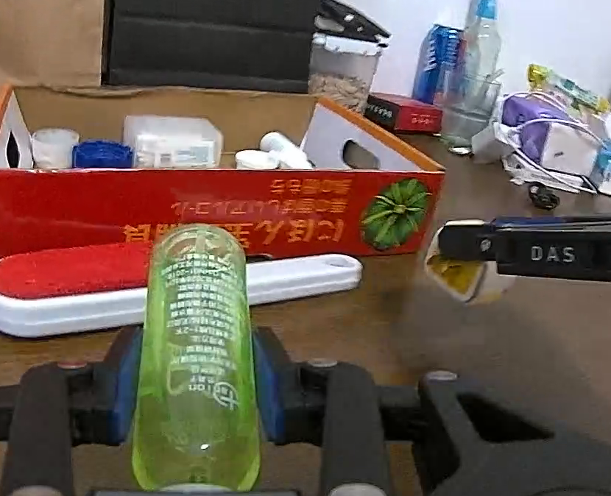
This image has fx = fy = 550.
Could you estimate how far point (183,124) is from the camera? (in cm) Somewhere near 50.7 centimetres.
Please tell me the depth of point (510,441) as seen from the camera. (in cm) The camera is 8.9 centimetres from point (510,441).
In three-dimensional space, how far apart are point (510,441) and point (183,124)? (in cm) Close to 47.1 centimetres.
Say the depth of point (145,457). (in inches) Approximately 4.7 inches.
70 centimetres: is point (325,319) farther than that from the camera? No
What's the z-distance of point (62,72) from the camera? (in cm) Estimated at 60.3 centimetres.
